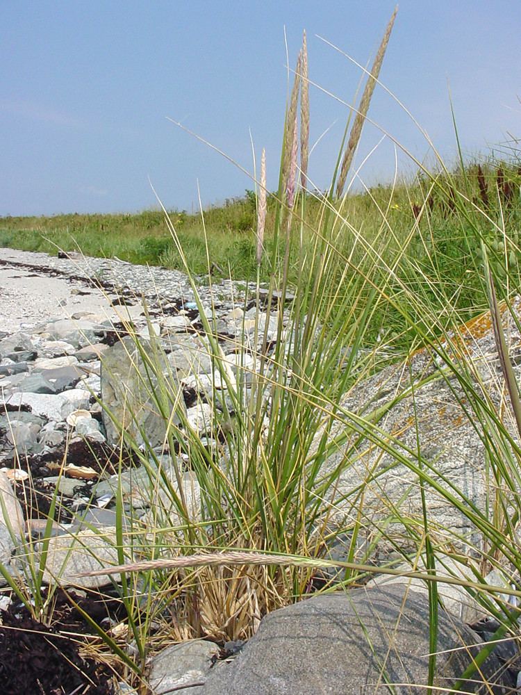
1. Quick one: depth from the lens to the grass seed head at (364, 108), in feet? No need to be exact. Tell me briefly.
4 feet.
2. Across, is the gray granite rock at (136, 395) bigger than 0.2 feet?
yep
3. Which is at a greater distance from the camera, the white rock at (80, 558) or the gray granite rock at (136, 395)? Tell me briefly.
The gray granite rock is the more distant one.
